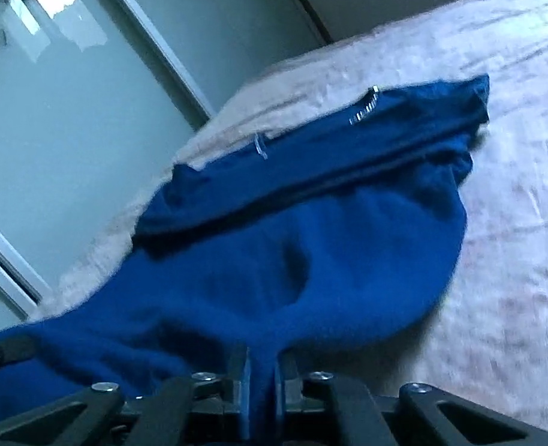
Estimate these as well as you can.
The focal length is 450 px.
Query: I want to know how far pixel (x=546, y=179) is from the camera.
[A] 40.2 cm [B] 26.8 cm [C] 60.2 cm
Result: [B]
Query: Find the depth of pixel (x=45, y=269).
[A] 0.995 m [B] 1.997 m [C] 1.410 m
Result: [A]
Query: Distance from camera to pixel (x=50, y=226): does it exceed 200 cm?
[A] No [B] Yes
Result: [A]
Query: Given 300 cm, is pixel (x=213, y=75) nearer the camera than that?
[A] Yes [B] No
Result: [A]
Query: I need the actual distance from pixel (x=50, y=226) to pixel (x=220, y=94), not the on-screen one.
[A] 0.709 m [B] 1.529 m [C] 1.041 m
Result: [A]
